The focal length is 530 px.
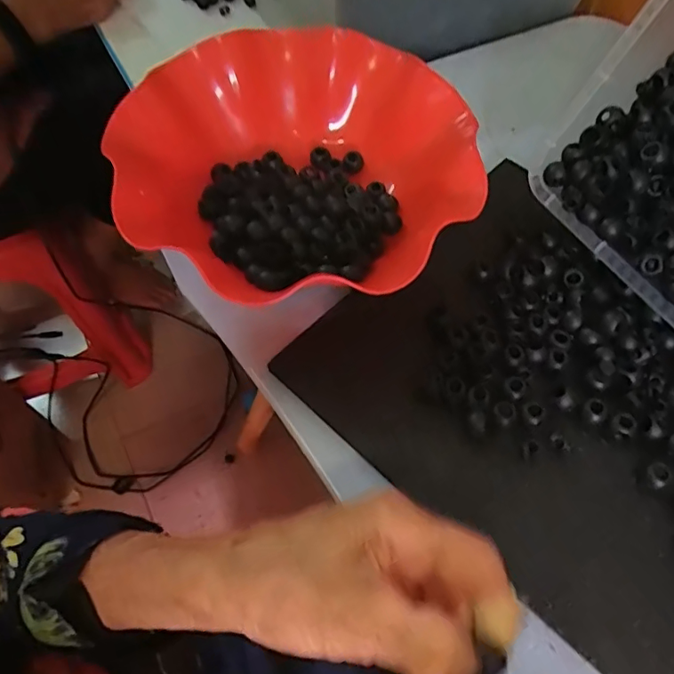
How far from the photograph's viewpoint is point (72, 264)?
78.0cm

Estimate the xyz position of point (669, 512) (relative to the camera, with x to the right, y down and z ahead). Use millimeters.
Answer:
(175, 93, 281)

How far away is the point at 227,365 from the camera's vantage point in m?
1.10

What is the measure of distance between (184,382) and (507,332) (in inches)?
33.57

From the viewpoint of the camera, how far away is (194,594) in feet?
0.70

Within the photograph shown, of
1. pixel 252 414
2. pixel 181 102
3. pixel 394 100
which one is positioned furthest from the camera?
pixel 252 414

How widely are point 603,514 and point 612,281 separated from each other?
14.9 cm

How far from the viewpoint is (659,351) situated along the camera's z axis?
1.050 feet

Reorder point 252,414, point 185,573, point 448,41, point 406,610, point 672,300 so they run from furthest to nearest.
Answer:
point 252,414 → point 448,41 → point 672,300 → point 185,573 → point 406,610

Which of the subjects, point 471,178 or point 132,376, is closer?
point 471,178

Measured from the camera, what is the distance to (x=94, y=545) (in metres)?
0.24

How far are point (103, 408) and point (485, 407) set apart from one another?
2.899ft

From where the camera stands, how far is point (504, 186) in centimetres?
40.4

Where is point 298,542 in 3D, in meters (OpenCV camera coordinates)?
(-0.015, 0.080, 0.208)

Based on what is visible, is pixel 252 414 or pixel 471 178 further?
pixel 252 414

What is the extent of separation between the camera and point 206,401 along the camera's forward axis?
1.08 metres

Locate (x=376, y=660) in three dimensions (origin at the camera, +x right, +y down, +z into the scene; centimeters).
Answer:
(1.4, 11.4, 18.8)

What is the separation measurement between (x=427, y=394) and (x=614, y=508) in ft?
0.37

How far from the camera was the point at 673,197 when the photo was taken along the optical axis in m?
0.30

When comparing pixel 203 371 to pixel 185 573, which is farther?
pixel 203 371

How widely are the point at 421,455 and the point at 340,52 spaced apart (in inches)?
11.47

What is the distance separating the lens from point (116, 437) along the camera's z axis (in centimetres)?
101.2

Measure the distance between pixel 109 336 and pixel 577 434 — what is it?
80.3 centimetres
